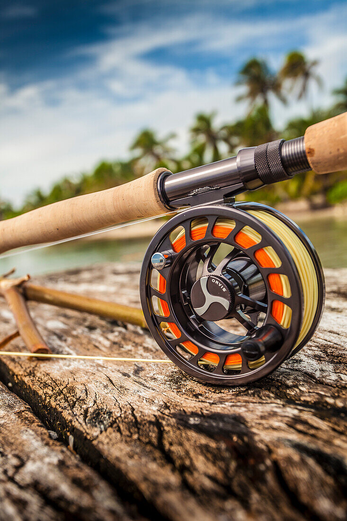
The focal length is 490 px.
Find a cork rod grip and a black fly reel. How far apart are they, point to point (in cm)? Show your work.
Cork rod grip: pixel (327, 145), depth: about 25.1 cm
Black fly reel: pixel (231, 291), depth: about 27.0 cm
Gap across the image: about 8.9 cm
Depth gap = 27.0 - 25.1 = 1.9 cm
Straight-line distance = sqrt(gap across the image^2 + depth gap^2) = sqrt(8.9^2 + 1.9^2) = 9.1 cm
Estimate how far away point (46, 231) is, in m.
0.36
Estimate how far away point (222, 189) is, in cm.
27.2
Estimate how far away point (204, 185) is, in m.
0.28
